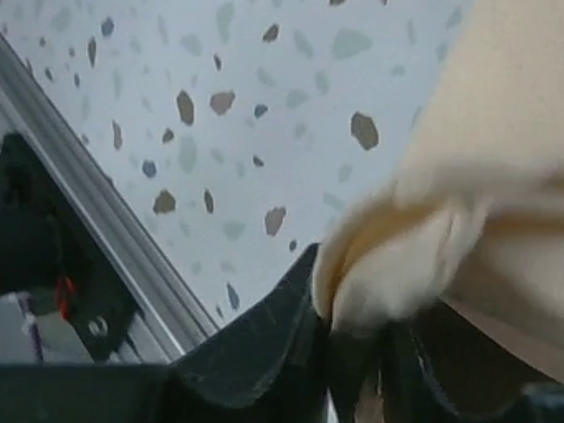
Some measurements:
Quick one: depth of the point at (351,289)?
104 millimetres.
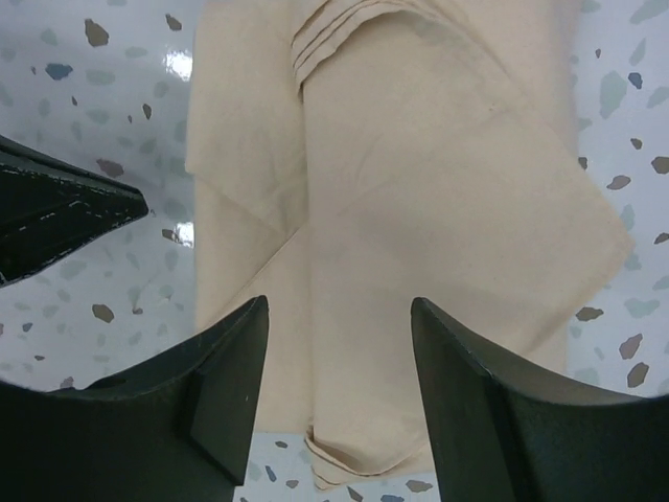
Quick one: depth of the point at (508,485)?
68 millimetres.
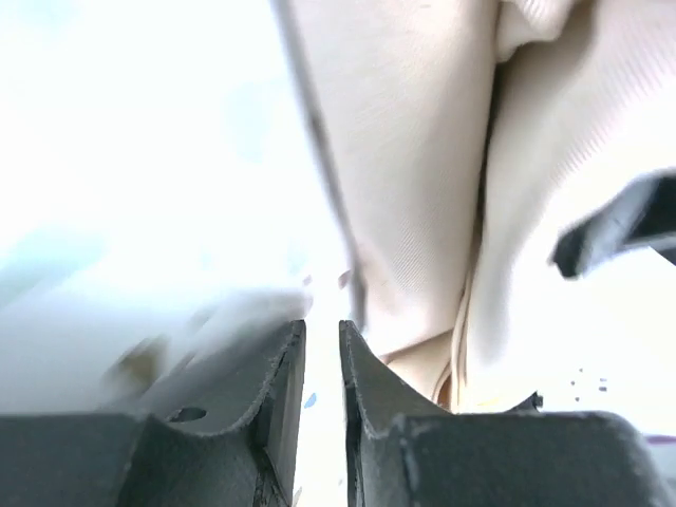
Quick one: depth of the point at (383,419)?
34 millimetres.
